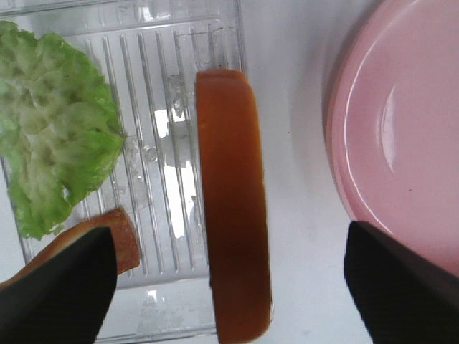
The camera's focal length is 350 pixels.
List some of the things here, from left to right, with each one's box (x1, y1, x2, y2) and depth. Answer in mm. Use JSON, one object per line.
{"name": "clear plastic tray", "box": [0, 0, 245, 343], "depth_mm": 227}
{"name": "green lettuce leaf", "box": [0, 21, 124, 239], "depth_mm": 214}
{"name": "pink plate", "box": [327, 0, 459, 276], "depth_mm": 234}

